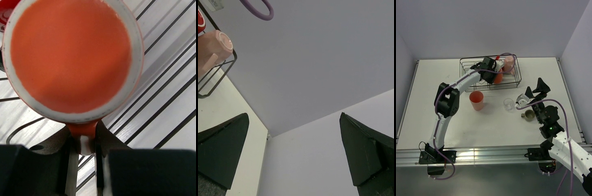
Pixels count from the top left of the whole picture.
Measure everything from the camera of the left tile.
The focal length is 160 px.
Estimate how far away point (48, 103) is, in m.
0.074
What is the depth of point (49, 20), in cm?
7.0
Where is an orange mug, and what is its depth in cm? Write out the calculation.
Location: (71, 55)
Opposite edges: (9, 17), (129, 95)
Apparent span = √((129 − 9)² + (95 − 17)²) = 143 px
True span ≈ 6.4 cm
Distance = focal length × true span / apparent span = 160 × 6.4 / 143 = 7.2 cm
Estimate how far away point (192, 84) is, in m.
0.197
